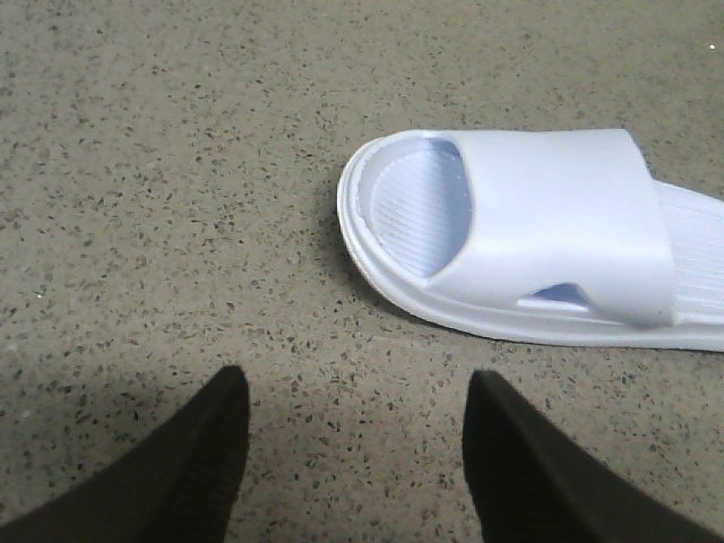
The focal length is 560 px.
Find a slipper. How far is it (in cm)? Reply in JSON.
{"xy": [518, 236], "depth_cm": 21.1}
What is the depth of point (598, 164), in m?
0.232
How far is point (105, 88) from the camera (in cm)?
24.4
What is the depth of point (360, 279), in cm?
23.3
